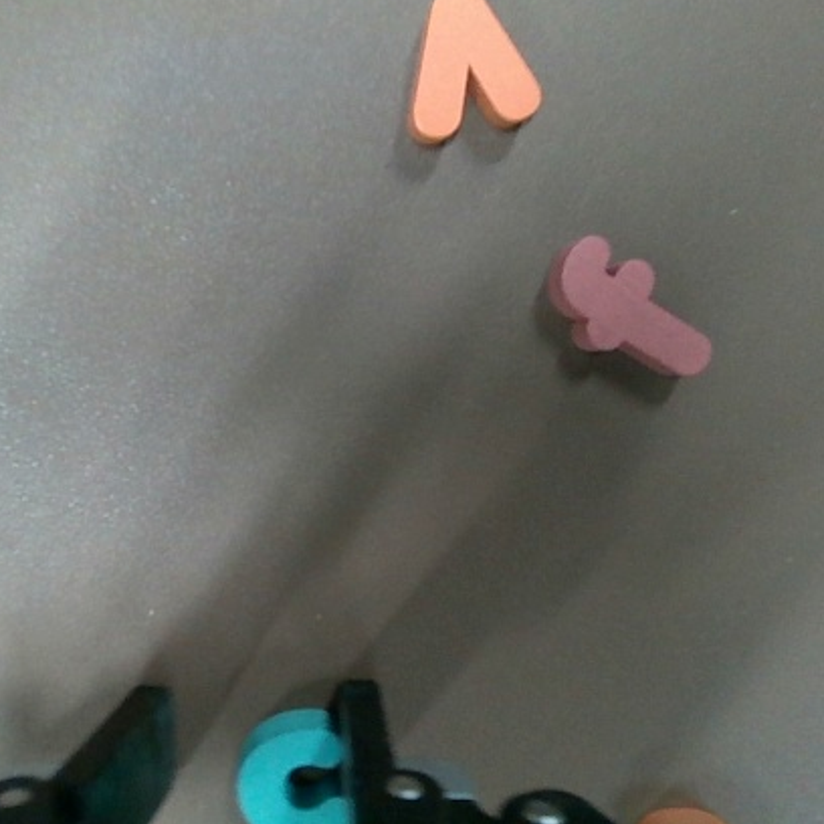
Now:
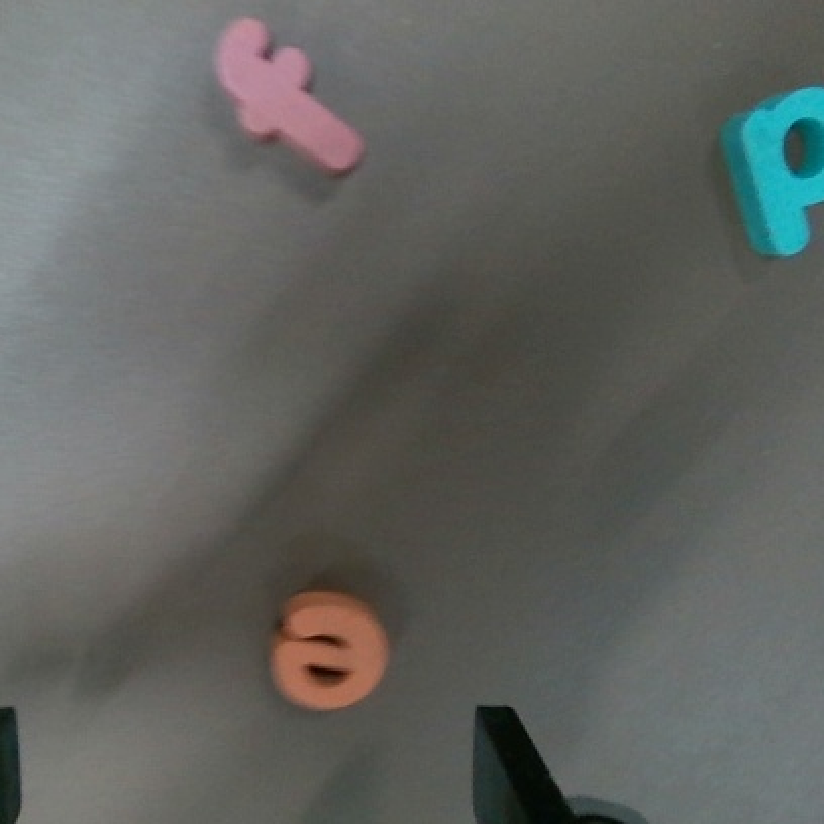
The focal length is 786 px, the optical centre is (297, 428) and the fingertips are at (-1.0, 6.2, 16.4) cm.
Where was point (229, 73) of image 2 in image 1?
[572, 292]
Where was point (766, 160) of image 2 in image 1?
out of view
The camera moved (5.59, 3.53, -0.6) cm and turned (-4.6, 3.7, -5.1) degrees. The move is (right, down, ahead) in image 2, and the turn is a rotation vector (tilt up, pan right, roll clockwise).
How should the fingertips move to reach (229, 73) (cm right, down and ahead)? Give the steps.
Same point in image 1: (572, 292)
Lens distortion: small
Corrected for the turn = (572, 292) rotated by (4.6, -3.7, 5.1) degrees = (534, 252)
Shift in x = 534 - 229 = 305 px
Pixels from centre = 534 - 297 = 237 px
Depth = (focal length · move right - pixels from centre · move ahead) / shift = (786 · 5.59 - 237 · (-0.6)) / 305 = (4393.74 - (-142.2)) / 305 = 4535.94 / 305 = 14.9 cm
Right of the camera = (x - centre x) · depth / focal length = (229 - 297) · 14.9 / 786 = -1.3 cm
Down from the camera = (y - centre y) · depth / focal length = (73 - 428) · 14.9 / 786 = -6.7 cm
Offset = (right, down, depth) - fingertips = (-1.3, -6.7, 14.9) - (-1.0, 6.2, 16.4) = (-0.3, -12.9, -1.5) cm
Between the fingers? no
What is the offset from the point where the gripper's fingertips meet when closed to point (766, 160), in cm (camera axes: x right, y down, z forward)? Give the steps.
Same point in image 1: out of view, so can't triangulate
Depth ≈ 16.1 cm
Right of the camera = (x - centre x) · depth / focal length = (766 - 297) · 16.1 / 786 = 9.6 cm
Down from the camera = (y - centre y) · depth / focal length = (160 - 428) · 16.1 / 786 = -5.5 cm
Offset = (right, down, depth) - fingertips = (9.6, -5.5, 16.1) - (-1.0, 6.2, 16.4) = (10.6, -11.7, -0.3) cm
Between the fingers? no
